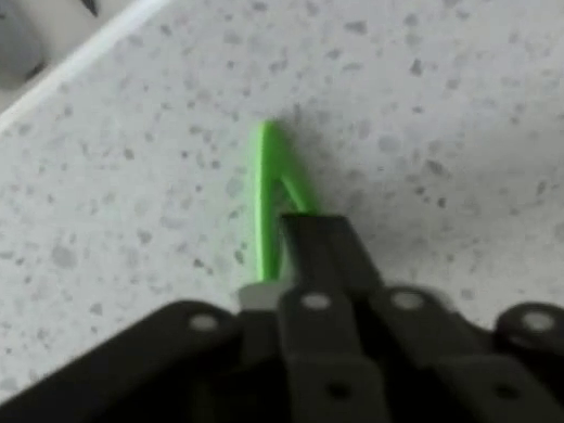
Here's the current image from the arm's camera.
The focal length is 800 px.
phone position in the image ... no phone visible
